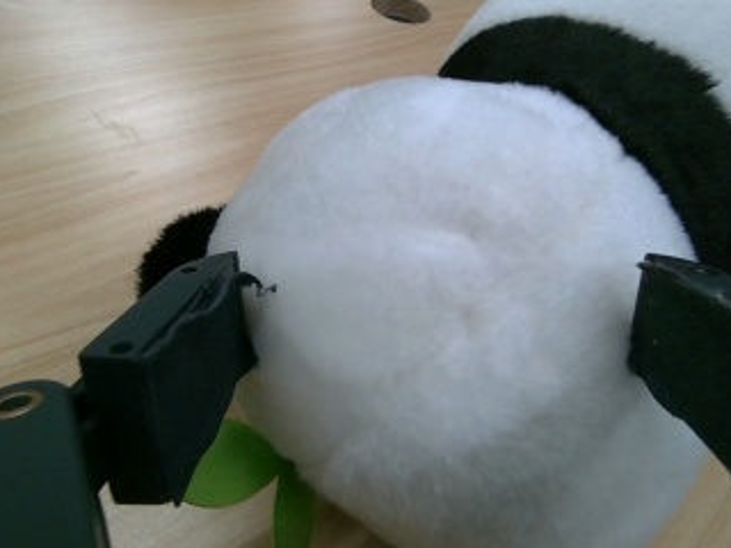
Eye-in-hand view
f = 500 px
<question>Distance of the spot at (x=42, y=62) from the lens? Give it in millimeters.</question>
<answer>The camera sees the spot at (x=42, y=62) at a depth of 272 millimetres.</answer>
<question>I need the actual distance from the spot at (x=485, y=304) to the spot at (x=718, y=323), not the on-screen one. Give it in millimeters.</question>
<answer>A straight line from the spot at (x=485, y=304) to the spot at (x=718, y=323) would be 38 millimetres long.</answer>
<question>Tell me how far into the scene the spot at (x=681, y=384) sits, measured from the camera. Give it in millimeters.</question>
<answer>By my estimate, the spot at (x=681, y=384) is 73 millimetres from the camera.</answer>
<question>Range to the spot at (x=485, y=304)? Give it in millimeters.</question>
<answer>The range from the camera to the spot at (x=485, y=304) is 94 millimetres.</answer>
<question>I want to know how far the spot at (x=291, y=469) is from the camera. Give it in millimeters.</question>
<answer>In camera coordinates, the spot at (x=291, y=469) has a depth of 160 millimetres.</answer>
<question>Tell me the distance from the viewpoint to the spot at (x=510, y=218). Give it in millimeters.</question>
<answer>The distance from the camera to the spot at (x=510, y=218) is 96 millimetres.</answer>
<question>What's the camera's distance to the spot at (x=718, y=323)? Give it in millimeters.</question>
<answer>The spot at (x=718, y=323) lies at roughly 66 millimetres from the camera.</answer>
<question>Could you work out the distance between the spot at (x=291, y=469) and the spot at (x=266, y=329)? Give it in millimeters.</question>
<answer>The distance separating the spot at (x=291, y=469) and the spot at (x=266, y=329) is roughly 86 millimetres.</answer>
